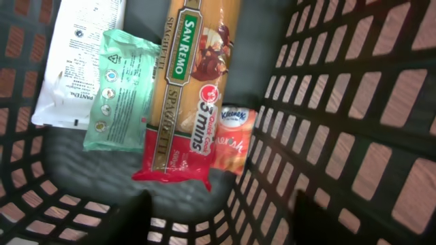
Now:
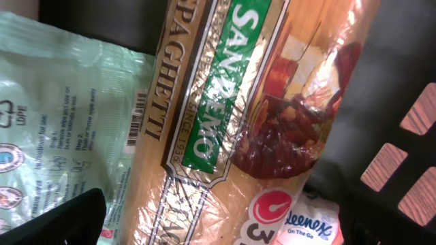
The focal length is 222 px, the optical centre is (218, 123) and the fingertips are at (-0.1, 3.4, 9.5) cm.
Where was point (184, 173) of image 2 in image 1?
[173, 81]
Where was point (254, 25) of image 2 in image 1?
[192, 26]
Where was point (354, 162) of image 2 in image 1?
[262, 91]
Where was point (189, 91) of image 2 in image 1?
[172, 50]
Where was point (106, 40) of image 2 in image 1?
[145, 39]
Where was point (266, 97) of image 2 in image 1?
[200, 49]
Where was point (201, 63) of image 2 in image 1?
[176, 40]
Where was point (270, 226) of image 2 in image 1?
[210, 104]
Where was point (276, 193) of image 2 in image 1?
[209, 87]
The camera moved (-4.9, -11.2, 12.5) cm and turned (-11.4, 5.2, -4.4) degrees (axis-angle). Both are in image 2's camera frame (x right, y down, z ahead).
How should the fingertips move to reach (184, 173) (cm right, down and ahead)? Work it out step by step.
Same point in image 1: (173, 81)
Lens distortion: small
Corrected for the turn = (173, 81) rotated by (11.4, -5.2, 4.4) degrees = (153, 27)
Disparity in y = 27 − 173 = -146 px
Pixels from centre = 27 − 123 = -96 px
Depth = (focal length × move down − pixels from centre × move ahead) ÷ disparity = (222 × (-11.2) − (-96) × 12.5) ÷ (-146) = (-2486.4 − (-1200)) ÷ (-146) = -1286.4 ÷ (-146) = 8.8 cm
Right of the camera = (x − centre x) × depth ÷ focal length = (184 − 218) × 8.8 ÷ 222 = -1.3 cm
Down from the camera = (y − centre y) × depth ÷ focal length = (173 − 123) × 8.8 ÷ 222 = 2.0 cm
From the fingertips = (right, down, depth) − fingertips = (-1.3, 2.0, 8.8) − (-0.1, 3.4, 9.5) = (-1.2, -1.4, -0.7) cm
If I closed now, would that point be between the fingertips? maybe
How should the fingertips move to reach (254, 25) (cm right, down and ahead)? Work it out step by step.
Same point in image 1: (192, 26)
Lens distortion: small
Corrected for the turn = (192, 26) rotated by (11.4, -5.2, 4.4) degrees = (177, -37)
Disparity in x = 177 − 254 = -77 px
Pixels from centre = 177 − 218 = -41 px
Depth = (focal length × move right − pixels from centre × move ahead) ÷ disparity = (222 × (-4.9) − (-41) × 12.5) ÷ (-77) = (-1087.8 − (-512.5)) ÷ (-77) = -575.3 ÷ (-77) = 7.5 cm
Right of the camera = (x − centre x) × depth ÷ focal length = (254 − 218) × 7.5 ÷ 222 = 1.2 cm
Down from the camera = (y − centre y) × depth ÷ focal length = (25 − 123) × 7.5 ÷ 222 = -3.3 cm
From the fingertips = (right, down, depth) − fingertips = (1.2, -3.3, 7.5) − (-0.1, 3.4, 9.5) = (1.3, -6.7, -2.0) cm
If I closed now, would that point be between the fingertips? no
